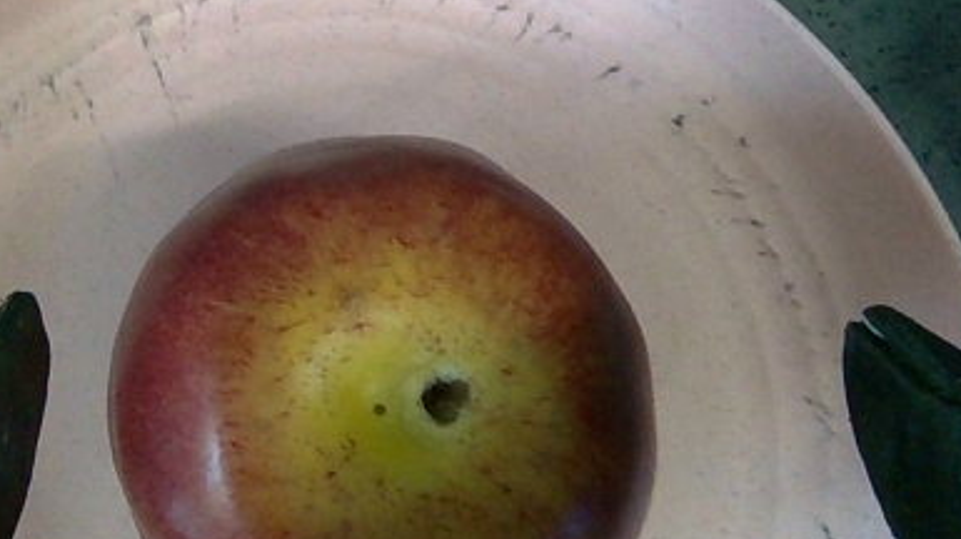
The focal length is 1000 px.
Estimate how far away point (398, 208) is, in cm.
12.4
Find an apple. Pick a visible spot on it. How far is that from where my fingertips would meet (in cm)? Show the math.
Where the fingertips would meet: pixel (437, 336), depth ≈ 10.2 cm
Apple: pixel (383, 425), depth ≈ 11.4 cm
Ahead = object depth - fingertip depth = 11.4 - 10.2 = 1.2 cm
Right of the fingertips ≈ -0.5 cm
Down from the fingertips ≈ 1.3 cm
Total distance = sqrt(ahead^2 + right^2 + down^2) = sqrt(1.2^2 + (-0.5)^2 + 1.3^2) = 1.8 cm
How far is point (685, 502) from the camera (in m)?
0.181
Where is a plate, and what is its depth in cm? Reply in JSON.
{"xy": [210, 11], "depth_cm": 21.6}
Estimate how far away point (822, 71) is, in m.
0.197
